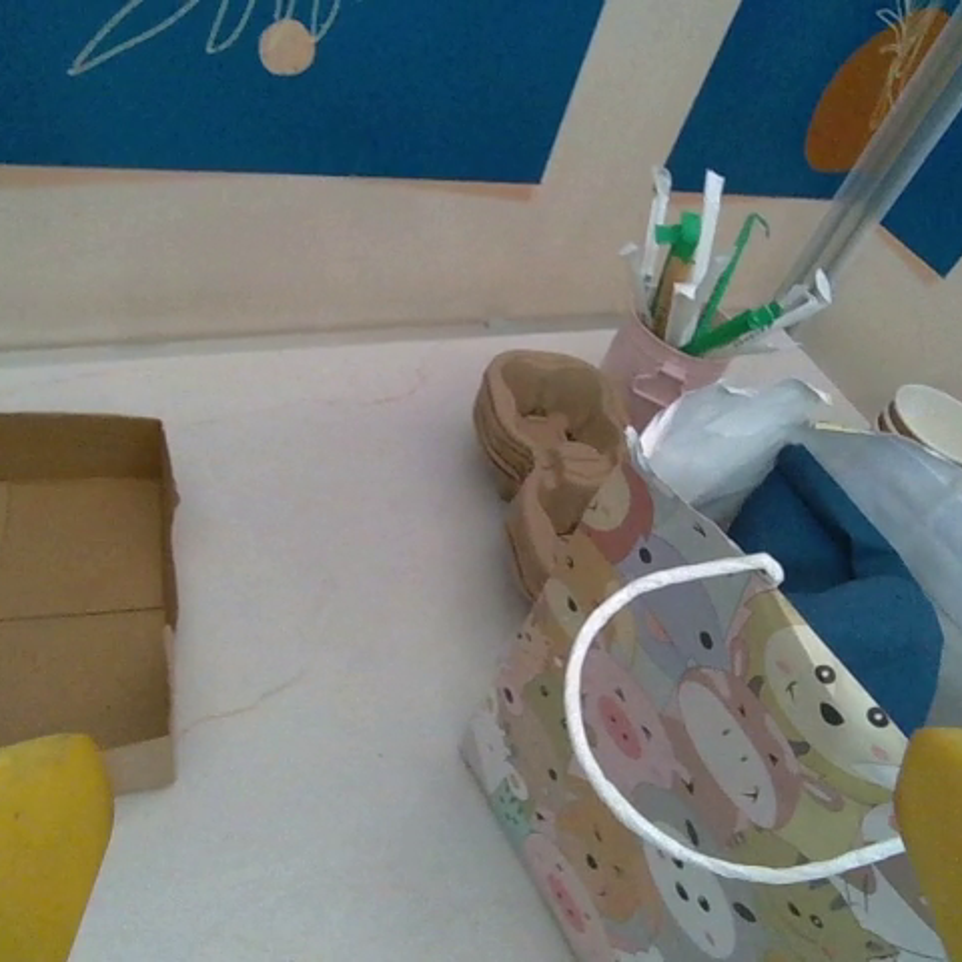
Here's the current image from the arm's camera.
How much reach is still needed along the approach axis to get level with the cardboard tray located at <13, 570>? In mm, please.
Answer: 308 mm
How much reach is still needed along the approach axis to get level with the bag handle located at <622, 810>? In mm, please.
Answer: 77 mm
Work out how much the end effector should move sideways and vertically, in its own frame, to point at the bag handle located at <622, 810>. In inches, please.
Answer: 1.3 in to the right, 3.7 in down
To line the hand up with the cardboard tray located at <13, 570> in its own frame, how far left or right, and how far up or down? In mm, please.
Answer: 275 mm to the left, 167 mm down
